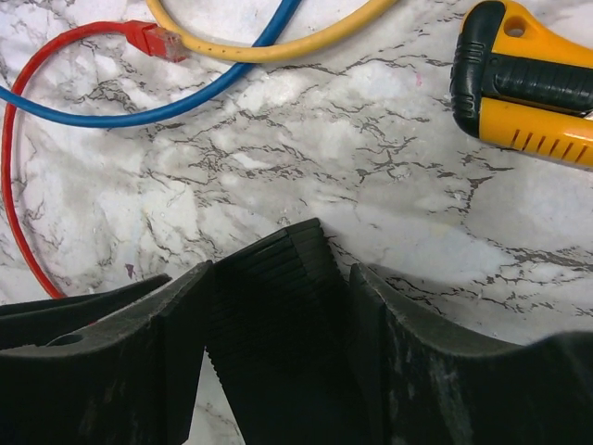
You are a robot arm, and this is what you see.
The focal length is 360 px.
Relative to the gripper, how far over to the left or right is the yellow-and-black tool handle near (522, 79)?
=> right by 2.7 inches
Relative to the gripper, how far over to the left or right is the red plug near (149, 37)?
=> left by 2.6 inches
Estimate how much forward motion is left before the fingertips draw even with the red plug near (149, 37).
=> 3.9 inches
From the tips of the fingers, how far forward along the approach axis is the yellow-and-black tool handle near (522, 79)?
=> 0.6 inches
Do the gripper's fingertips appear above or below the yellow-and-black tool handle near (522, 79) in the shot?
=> below
